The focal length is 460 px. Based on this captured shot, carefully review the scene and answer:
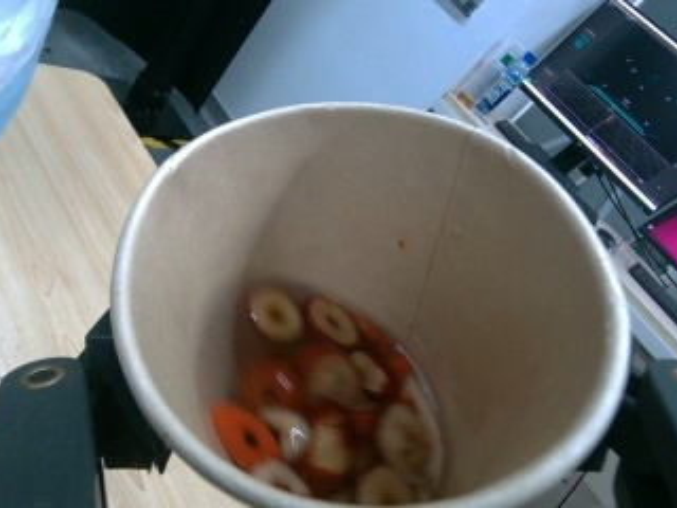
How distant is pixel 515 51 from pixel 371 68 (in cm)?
41.7

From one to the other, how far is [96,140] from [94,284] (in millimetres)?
205

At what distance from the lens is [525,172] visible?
8.9cm

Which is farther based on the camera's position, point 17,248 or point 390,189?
point 17,248

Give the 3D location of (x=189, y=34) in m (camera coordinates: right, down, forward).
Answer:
(-0.482, -0.706, 1.436)

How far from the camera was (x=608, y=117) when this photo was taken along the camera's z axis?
1.534m

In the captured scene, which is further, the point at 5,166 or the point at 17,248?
the point at 5,166

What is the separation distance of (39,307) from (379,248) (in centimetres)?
33.5

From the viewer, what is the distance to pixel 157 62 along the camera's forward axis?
1.493 meters

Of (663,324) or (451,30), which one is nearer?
(663,324)

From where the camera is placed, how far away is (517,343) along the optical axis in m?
0.094

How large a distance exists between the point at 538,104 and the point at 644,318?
813 mm

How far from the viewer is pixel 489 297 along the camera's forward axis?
102mm

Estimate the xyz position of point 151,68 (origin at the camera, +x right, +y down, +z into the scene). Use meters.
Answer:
(-0.640, -0.633, 1.511)

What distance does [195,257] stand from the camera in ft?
0.298

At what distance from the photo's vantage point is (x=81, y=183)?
452 millimetres

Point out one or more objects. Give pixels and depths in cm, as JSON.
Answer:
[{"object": "paper cup", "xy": [356, 223], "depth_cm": 12.4}]

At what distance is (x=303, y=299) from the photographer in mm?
138
